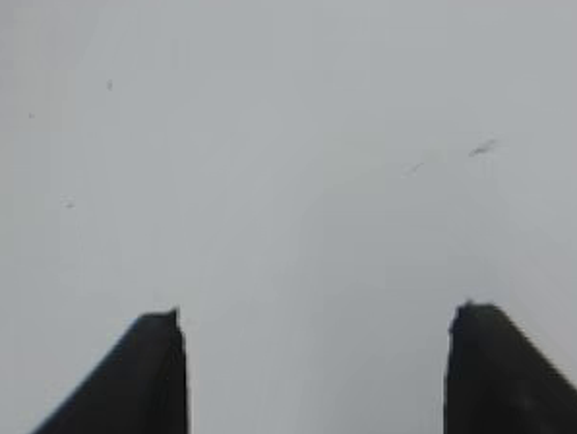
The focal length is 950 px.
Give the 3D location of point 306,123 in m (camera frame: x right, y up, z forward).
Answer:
(0.008, 0.039, 0.389)

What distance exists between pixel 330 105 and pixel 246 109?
3.5 centimetres

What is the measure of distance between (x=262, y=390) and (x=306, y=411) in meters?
0.018

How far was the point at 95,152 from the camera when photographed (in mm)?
393

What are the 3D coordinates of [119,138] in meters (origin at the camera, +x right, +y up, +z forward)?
(-0.070, 0.033, 0.396)

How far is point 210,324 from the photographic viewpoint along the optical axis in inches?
13.71

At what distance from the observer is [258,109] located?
1.297ft

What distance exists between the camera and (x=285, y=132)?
388 mm

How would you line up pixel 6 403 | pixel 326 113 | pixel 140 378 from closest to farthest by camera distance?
pixel 140 378
pixel 6 403
pixel 326 113

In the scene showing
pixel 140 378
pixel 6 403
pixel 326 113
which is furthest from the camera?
pixel 326 113

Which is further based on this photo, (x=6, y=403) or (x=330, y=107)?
(x=330, y=107)

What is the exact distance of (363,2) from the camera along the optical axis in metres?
0.419

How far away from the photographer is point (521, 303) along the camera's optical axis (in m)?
0.339

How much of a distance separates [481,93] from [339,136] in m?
0.061

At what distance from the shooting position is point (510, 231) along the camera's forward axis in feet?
1.163

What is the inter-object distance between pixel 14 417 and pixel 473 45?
23.3 cm

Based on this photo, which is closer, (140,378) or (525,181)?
(140,378)

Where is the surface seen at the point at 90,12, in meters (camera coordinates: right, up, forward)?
(-0.090, 0.093, 0.433)

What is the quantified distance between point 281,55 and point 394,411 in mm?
165

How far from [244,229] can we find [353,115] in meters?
0.067

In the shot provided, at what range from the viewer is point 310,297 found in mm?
350

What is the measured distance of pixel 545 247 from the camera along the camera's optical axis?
1.147 ft
